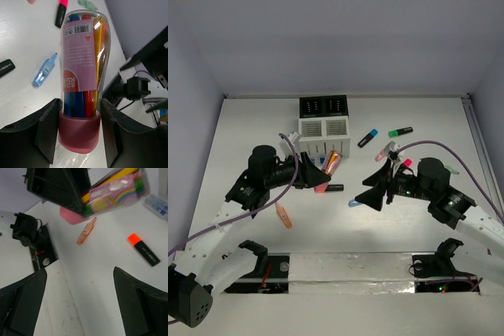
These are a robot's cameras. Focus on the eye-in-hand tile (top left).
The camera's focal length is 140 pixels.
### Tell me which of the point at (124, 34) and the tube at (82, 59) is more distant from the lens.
the point at (124, 34)

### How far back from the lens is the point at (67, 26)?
about 116 millimetres

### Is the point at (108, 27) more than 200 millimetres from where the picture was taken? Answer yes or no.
no

